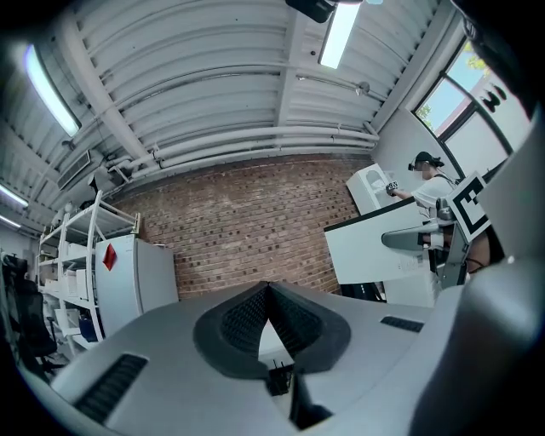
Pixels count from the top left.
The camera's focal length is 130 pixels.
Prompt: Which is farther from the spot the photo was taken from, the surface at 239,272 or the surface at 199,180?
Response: the surface at 199,180

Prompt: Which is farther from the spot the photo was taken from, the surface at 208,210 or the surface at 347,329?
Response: the surface at 208,210

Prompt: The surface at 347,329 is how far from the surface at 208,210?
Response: ~1.55 meters

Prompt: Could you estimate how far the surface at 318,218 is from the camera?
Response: ~1.49 meters

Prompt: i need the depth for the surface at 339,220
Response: ~1.51 meters

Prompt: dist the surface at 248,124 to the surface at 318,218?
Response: ~1.57 meters

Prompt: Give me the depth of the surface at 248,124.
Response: ~1.52 meters

